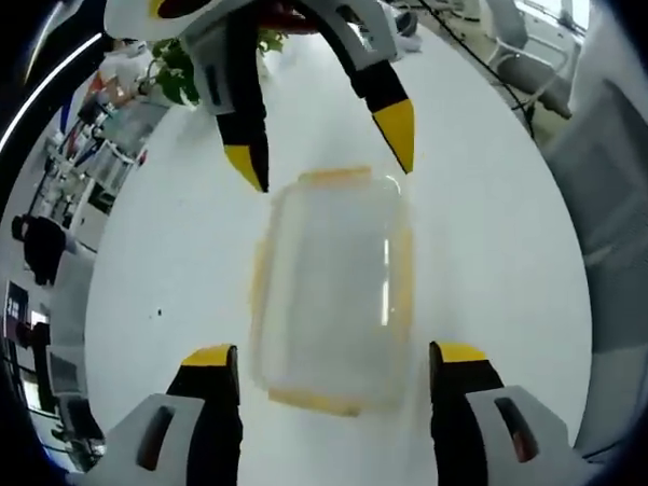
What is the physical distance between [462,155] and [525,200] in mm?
98

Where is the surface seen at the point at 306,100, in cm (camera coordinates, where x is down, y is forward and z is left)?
(-26.8, 37.2, 3.5)

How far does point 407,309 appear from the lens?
0.191m

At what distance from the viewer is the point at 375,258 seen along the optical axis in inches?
8.62

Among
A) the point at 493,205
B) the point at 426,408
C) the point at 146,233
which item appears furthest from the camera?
the point at 146,233

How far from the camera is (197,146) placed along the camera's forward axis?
448 millimetres

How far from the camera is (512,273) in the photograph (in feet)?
0.544

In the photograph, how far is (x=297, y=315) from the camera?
0.221 metres

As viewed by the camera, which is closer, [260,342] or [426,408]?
[426,408]

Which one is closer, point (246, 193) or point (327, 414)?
point (327, 414)

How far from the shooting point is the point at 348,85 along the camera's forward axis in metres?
0.356

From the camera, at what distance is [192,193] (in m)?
0.369

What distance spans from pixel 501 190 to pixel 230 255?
1.123ft

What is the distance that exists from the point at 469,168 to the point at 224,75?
26.2cm

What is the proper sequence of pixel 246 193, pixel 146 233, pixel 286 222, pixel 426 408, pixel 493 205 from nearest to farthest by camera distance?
pixel 426 408
pixel 493 205
pixel 286 222
pixel 246 193
pixel 146 233

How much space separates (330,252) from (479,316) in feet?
0.530

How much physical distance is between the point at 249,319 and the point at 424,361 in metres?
0.183

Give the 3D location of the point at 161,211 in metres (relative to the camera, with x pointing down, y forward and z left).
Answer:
(-0.065, 0.393, 0.347)

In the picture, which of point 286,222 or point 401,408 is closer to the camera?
point 401,408

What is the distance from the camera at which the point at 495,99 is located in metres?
0.248

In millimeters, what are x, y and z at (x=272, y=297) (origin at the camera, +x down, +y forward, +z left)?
(59, 236, 56)

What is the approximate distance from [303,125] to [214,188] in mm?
182

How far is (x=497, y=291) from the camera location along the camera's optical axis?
0.166 metres
